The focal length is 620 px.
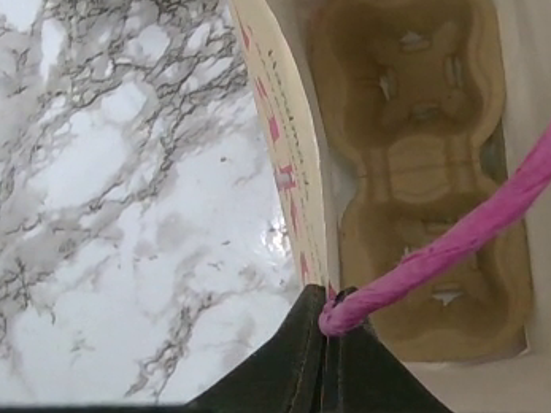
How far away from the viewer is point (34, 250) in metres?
0.469

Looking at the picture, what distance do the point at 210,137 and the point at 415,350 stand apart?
0.196m

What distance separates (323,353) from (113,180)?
1.208 ft

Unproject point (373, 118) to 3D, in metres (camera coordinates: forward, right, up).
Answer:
(0.341, 0.055, 0.049)

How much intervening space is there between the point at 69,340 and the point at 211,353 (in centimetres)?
10.8

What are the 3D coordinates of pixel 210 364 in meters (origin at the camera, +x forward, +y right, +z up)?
(0.444, -0.045, -0.111)

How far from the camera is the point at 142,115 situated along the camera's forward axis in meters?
0.435

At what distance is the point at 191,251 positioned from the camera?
0.438 meters

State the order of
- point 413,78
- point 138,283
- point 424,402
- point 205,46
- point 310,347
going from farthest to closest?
point 138,283 > point 205,46 > point 413,78 > point 310,347 > point 424,402

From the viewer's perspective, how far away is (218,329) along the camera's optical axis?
440 millimetres

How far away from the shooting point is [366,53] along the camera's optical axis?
336 mm

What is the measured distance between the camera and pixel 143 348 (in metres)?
0.456

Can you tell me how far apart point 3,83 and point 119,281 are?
15.9 cm

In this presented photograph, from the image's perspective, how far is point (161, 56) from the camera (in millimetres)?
427

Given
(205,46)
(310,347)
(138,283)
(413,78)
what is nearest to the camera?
(310,347)

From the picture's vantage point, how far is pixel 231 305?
435mm

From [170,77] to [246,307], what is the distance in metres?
0.163

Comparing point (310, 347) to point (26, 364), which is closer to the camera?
point (310, 347)

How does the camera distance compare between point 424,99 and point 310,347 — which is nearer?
point 310,347

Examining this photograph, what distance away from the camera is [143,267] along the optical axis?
44.8cm

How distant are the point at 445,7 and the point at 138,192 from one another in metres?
0.240

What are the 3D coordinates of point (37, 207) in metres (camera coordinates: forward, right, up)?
(0.464, -0.166, -0.001)

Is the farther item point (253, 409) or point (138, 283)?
point (138, 283)
